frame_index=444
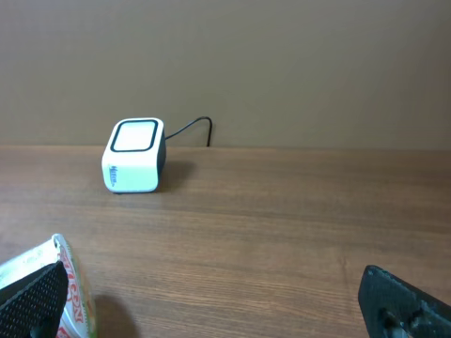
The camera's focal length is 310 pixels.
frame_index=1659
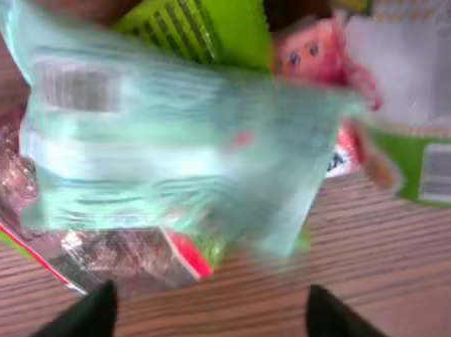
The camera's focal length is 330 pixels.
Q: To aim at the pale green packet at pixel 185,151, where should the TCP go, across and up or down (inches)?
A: Left: 0.4 in / up: 1.3 in.
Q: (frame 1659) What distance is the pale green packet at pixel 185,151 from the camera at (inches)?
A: 4.5 in.
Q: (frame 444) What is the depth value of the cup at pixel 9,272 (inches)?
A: 9.3 in.
